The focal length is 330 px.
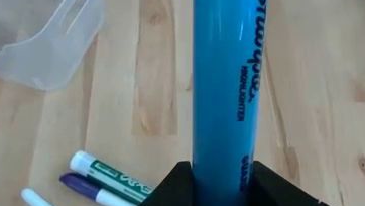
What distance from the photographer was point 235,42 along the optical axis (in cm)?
7.4

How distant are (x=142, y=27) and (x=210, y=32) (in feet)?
1.043

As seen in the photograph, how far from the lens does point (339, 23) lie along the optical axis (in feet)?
1.254

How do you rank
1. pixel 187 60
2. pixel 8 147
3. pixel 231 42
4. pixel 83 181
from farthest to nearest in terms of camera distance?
pixel 187 60, pixel 8 147, pixel 83 181, pixel 231 42

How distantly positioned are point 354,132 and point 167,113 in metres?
0.182

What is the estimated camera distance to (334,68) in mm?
350

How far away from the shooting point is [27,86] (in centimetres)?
34.2

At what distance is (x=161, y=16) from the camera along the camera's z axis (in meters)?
0.389

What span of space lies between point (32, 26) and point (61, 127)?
13.7 centimetres

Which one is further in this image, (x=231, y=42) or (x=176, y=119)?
(x=176, y=119)

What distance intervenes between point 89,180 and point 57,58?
11.9 centimetres

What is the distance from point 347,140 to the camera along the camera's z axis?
1.007 ft

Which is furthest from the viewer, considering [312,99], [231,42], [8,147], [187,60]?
[187,60]

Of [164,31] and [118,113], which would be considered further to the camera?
[164,31]

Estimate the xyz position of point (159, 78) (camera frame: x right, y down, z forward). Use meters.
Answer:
(-0.023, -0.024, 0.345)

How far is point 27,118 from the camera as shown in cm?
32.3

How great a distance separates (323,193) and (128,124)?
0.624ft

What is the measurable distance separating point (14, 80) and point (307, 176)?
0.301 m

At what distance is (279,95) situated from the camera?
0.333 metres

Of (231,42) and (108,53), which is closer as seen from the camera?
(231,42)

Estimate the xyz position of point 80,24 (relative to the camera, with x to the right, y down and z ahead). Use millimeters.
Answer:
(-101, -77, 334)

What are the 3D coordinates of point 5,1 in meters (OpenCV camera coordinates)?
(-0.210, -0.120, 0.402)

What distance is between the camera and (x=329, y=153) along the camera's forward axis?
0.986 ft
